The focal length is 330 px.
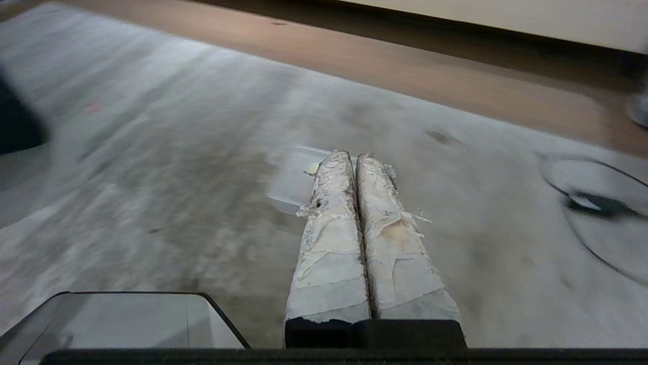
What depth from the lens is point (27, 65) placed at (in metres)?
1.399

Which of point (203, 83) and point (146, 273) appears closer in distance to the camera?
point (146, 273)

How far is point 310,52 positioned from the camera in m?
1.332

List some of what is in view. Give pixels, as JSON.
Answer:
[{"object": "clear box", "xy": [291, 183]}]

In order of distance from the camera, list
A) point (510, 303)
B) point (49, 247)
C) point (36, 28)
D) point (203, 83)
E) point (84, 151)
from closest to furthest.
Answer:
1. point (510, 303)
2. point (49, 247)
3. point (84, 151)
4. point (203, 83)
5. point (36, 28)

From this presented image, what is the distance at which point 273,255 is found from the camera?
2.596ft

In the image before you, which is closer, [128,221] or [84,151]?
[128,221]

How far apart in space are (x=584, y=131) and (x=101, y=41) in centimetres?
196.4

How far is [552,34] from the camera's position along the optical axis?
1.109 m

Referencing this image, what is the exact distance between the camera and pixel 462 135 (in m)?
0.991

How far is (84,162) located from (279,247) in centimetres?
72.3

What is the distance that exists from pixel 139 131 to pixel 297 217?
2.178 feet

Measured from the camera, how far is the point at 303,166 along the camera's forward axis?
0.878 meters

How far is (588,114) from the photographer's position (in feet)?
3.355

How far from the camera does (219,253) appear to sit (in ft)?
2.638

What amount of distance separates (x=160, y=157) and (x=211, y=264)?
1.405 ft

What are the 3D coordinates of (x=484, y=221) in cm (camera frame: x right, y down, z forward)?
(40.1, 8.9, 80.9)

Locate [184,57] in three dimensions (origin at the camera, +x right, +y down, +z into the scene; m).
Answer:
(-0.590, -0.539, 1.361)
